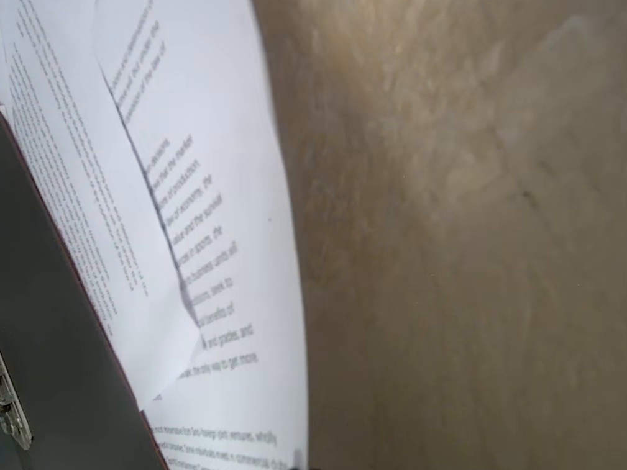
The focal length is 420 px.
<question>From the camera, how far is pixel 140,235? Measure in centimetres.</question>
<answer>The depth is 15.4 centimetres.</answer>
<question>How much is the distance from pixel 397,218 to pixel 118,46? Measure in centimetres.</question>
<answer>roughly 11.3 centimetres</answer>
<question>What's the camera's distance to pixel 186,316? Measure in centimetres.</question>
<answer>It's about 14.1 centimetres away.</answer>
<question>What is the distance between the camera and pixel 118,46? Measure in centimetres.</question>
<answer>Looks like 14.3 centimetres.</answer>
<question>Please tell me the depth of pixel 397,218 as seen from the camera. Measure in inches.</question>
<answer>It's about 3.5 inches away.</answer>
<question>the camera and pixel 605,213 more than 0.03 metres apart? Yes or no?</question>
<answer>Yes</answer>
